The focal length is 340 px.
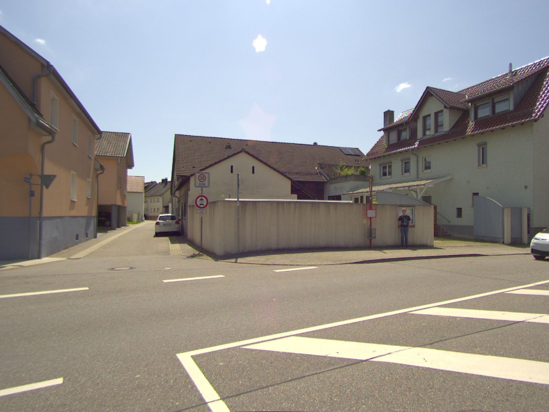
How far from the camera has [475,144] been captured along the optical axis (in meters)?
22.6

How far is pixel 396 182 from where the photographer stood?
26.5m

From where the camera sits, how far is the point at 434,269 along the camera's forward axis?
912 cm

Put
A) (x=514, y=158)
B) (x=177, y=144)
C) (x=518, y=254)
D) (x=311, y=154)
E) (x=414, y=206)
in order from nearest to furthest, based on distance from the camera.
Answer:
(x=518, y=254) → (x=414, y=206) → (x=514, y=158) → (x=177, y=144) → (x=311, y=154)

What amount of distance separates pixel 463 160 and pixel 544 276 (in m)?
17.4

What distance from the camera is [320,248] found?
1331cm

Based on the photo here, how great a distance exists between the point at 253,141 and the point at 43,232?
28.1 meters

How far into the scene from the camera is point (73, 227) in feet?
59.3

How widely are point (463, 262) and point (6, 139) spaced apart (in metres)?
15.3

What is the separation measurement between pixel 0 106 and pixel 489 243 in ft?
72.7

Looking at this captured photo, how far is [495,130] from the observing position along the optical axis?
70.0 ft

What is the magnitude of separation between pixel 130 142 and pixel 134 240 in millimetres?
23052

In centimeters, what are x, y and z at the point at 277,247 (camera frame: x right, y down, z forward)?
(13, 160, 1371)

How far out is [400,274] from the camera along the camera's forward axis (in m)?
8.26

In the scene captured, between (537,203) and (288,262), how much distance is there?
58.1ft

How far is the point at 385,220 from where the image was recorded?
15.7 meters

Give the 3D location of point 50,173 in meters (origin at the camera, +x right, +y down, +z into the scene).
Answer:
(-8.17, -1.15, 12.34)

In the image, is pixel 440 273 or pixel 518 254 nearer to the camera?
pixel 440 273

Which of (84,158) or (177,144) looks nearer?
(84,158)

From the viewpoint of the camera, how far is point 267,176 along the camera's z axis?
22.7m

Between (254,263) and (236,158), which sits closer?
(254,263)

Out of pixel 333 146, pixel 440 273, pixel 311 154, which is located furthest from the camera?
pixel 333 146

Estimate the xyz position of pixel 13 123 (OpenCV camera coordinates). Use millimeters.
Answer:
(-8827, -2682, 11465)
